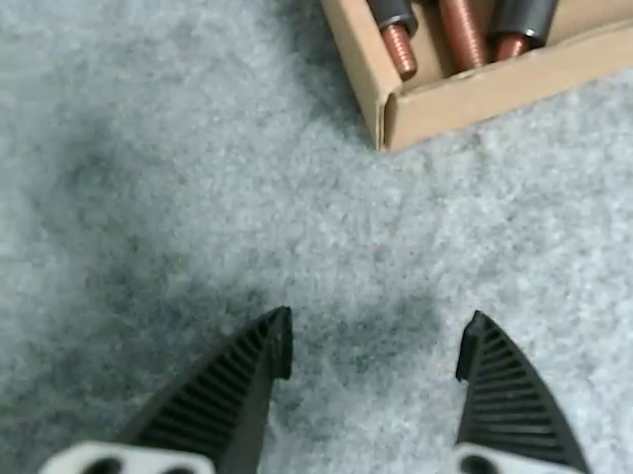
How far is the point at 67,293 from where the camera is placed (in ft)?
0.45

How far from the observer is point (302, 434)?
127mm

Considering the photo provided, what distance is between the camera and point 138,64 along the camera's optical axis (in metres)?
0.15

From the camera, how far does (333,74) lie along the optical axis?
0.469 ft

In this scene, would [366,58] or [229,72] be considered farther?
[229,72]

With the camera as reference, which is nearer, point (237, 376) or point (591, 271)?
point (237, 376)

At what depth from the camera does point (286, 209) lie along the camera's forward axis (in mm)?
137

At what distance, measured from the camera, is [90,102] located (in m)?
0.15

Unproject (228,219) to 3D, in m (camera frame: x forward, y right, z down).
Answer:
(0.137, -0.031, -0.005)

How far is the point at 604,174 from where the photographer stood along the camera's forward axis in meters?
0.13

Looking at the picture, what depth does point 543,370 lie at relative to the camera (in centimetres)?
12.9

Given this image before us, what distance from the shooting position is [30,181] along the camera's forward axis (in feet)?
0.47

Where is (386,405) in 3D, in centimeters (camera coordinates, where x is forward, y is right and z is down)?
(12.7, 1.6, 4.8)

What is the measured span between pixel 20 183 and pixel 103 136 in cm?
3.0

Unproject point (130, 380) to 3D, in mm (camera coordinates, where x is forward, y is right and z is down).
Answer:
(131, -58, 42)

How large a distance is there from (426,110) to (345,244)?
0.146 ft

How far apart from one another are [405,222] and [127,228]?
8.5 cm

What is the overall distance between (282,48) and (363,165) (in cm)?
4.7

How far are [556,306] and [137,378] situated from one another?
0.12m

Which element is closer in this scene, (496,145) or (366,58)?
(366,58)

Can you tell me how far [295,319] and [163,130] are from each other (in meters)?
0.07
